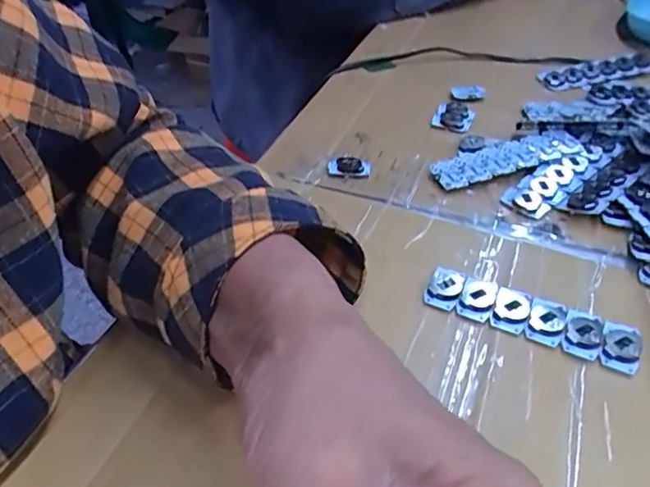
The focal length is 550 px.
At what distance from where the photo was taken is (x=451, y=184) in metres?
0.370

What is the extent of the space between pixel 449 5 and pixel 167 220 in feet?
1.439

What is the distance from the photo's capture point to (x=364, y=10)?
1.951 feet

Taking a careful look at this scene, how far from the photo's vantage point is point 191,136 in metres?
0.300

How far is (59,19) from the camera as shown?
0.934ft

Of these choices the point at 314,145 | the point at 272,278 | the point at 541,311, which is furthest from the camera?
the point at 314,145

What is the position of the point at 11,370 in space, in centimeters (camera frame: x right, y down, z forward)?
(-12.8, 5.2, 22.2)

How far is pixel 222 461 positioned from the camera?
0.234 m

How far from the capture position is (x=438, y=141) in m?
0.422

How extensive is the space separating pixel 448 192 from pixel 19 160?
0.256 m

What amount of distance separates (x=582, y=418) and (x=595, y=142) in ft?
0.754

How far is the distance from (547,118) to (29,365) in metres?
0.379

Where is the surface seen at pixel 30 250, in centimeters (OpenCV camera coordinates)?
(-11.9, 0.3, 22.0)

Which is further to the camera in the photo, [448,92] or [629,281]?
[448,92]

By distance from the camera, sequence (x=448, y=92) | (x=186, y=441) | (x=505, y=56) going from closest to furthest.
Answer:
1. (x=186, y=441)
2. (x=448, y=92)
3. (x=505, y=56)

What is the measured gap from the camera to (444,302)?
0.963 feet

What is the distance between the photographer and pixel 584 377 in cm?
26.4

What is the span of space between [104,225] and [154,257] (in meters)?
0.056

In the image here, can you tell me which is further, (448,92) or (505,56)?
(505,56)

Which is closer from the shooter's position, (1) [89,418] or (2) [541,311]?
(1) [89,418]

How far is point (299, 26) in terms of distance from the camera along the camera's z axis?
2.110 ft

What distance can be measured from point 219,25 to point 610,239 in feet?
2.334

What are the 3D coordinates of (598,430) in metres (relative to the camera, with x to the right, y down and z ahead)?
(0.123, 0.084, 0.245)
